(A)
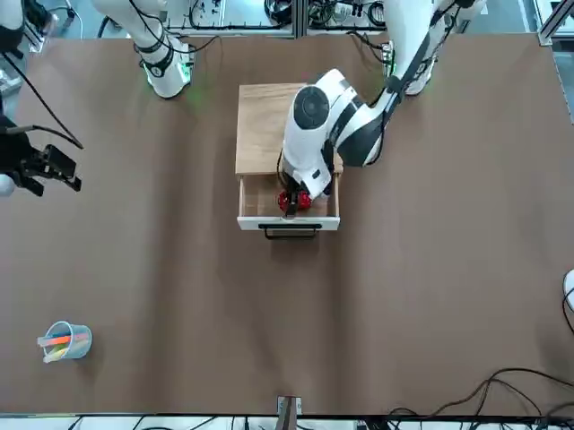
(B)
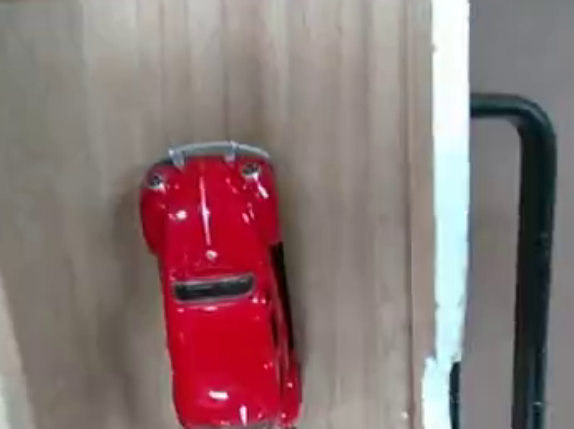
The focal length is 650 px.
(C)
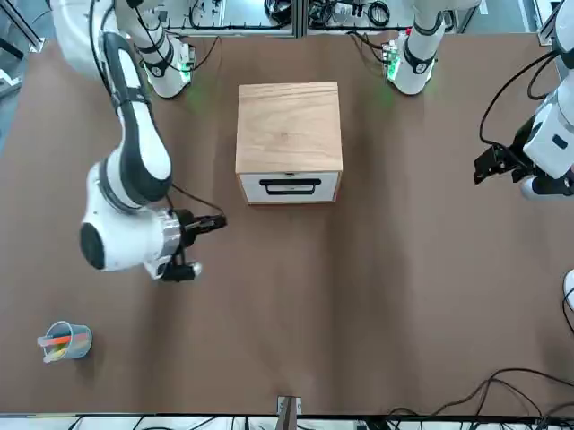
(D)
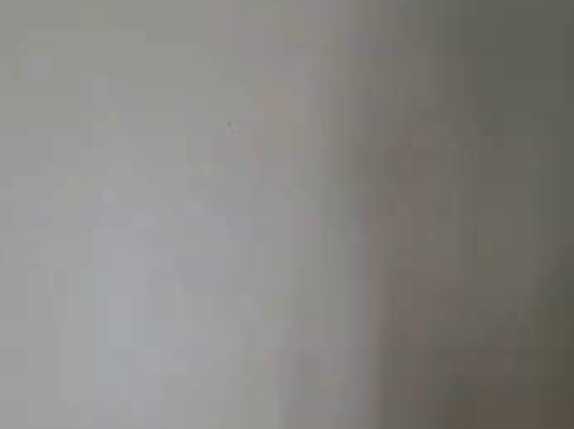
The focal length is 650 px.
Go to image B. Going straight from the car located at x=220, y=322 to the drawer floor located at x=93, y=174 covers 7 cm.
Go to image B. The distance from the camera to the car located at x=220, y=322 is 20 cm.
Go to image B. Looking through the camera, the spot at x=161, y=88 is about 22 cm away.
